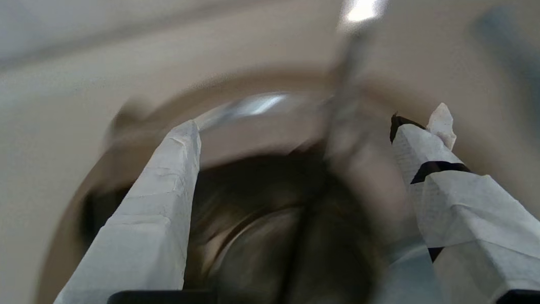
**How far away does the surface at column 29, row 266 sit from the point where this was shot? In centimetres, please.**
22.8 centimetres from the camera.

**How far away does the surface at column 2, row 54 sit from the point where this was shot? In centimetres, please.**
The surface at column 2, row 54 sits about 29.6 centimetres away.

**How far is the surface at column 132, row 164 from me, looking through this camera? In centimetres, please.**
The depth is 25.4 centimetres.

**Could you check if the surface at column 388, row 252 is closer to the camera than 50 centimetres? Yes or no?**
Yes.

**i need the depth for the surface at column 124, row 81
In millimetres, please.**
Roughly 299 millimetres.

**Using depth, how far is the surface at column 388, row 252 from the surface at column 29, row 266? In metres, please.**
Close to 0.243 metres.

